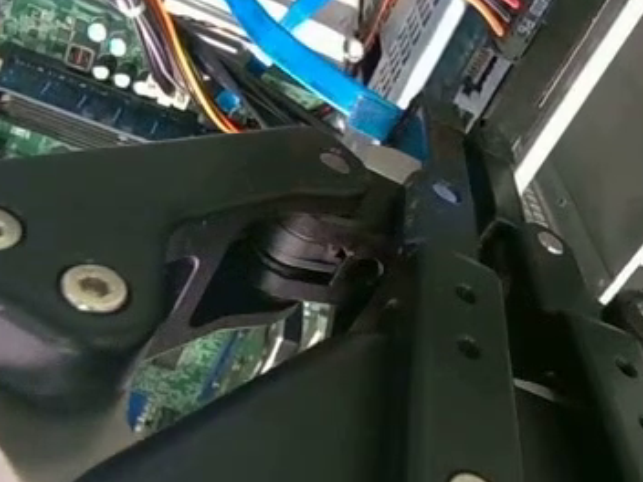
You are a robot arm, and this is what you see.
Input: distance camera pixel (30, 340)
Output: 7.0 cm
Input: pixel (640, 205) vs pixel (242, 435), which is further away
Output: Pixel (640, 205)
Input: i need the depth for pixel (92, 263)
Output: 7.8 cm
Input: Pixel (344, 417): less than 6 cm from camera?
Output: No
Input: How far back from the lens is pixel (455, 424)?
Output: 7.3 cm
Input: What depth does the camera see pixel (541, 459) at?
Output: 8.4 cm
